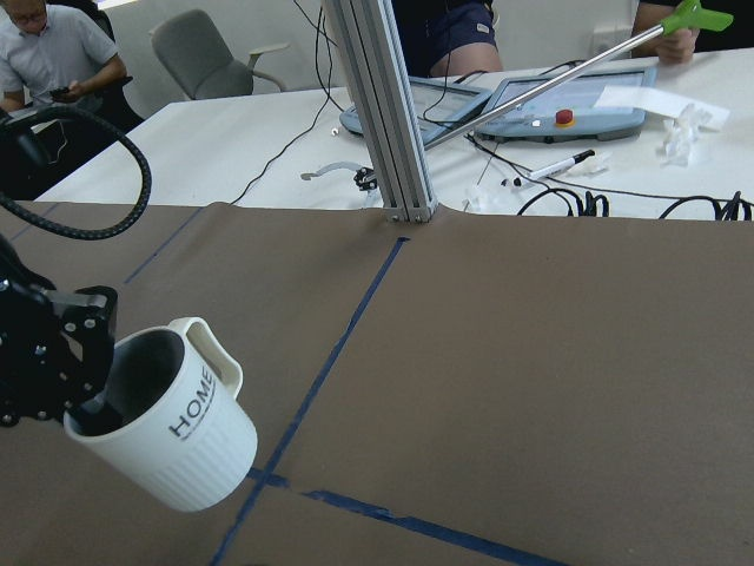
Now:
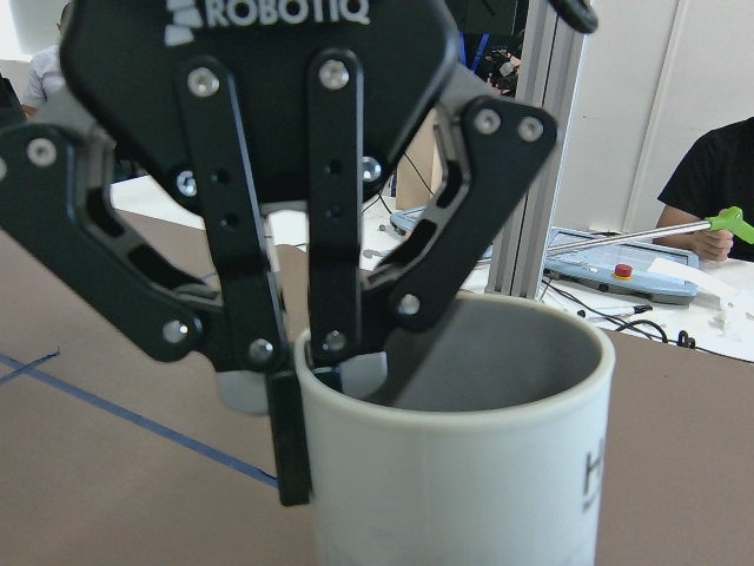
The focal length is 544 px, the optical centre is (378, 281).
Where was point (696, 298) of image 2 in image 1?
[647, 123]
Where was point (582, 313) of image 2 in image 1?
[517, 181]
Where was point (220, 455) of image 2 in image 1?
hidden
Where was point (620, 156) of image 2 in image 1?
out of view
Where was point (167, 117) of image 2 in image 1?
out of view
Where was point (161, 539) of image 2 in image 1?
[105, 520]
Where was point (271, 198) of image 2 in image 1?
out of view
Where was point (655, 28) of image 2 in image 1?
out of view
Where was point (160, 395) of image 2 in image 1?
hidden
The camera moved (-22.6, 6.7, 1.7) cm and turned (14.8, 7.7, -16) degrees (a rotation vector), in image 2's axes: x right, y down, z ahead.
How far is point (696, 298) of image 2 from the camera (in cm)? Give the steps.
Match in image 1: (647, 123)
Lens distortion: small
With the camera's turn undone = (647, 123) rotated by (-14.8, -7.7, 16) degrees = (568, 334)
Parallax in x = 568 - 696 = -128 px
Pixels from centre = 568 - 378 = 190 px
Depth = (focal length * move right - pixels from centre * move ahead) / parallax = (544 * (-22.6) - 190 * 1.7) / (-128) = (-12294.4 - 323) / (-128) = -12617.4 / (-128) = 98.6 cm
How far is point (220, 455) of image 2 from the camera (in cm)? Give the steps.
Match in image 1: hidden, so can't triangulate
Depth by eye ≈ 45.0 cm
